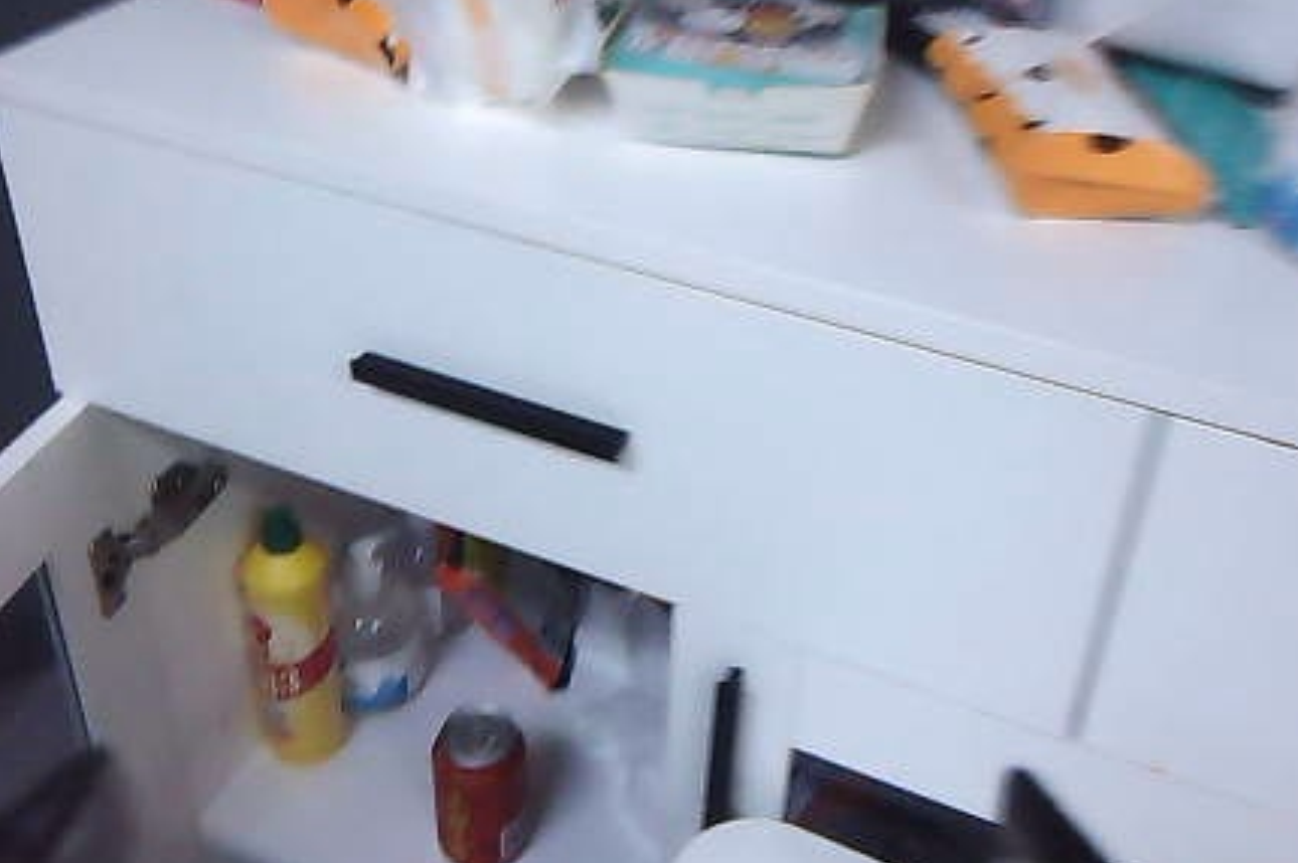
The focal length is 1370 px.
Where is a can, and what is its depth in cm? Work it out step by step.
Location: (481, 749)
Edges: (436, 787), (526, 787)
Span in pixels = 526 - 436 = 90 px
True span ≈ 6.4 cm
Depth = focal length × true span / span in pixels = 1370 × 6.4 / 90 = 97.4 cm
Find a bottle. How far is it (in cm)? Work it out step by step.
Location: (282, 568)
Edges: (249, 640), (332, 629)
Span in pixels = √((332 - 249)² + (640 - 629)²) = 84 px
True span ≈ 6.0 cm
Depth = focal length × true span / span in pixels = 1370 × 6.0 / 84 = 97.9 cm
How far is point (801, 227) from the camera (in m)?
0.61
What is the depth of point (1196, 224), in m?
0.62
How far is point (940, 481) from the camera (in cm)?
57.6
